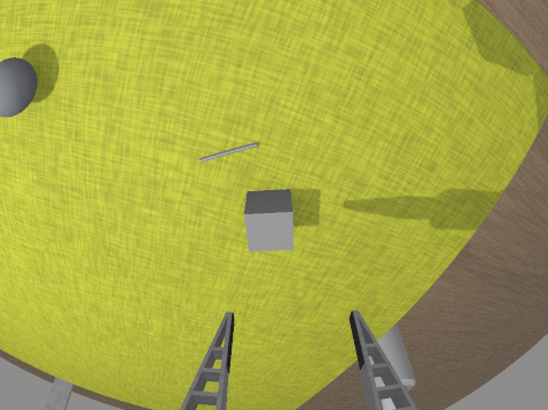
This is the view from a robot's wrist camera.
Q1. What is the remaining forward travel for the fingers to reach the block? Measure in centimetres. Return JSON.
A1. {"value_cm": 7}

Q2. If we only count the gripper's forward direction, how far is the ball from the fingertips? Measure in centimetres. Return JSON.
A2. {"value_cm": 7}

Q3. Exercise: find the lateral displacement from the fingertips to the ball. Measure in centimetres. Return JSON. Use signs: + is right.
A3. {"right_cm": -19}

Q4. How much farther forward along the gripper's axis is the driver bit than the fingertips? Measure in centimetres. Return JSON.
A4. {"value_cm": 10}

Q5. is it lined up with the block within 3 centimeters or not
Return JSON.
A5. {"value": true}

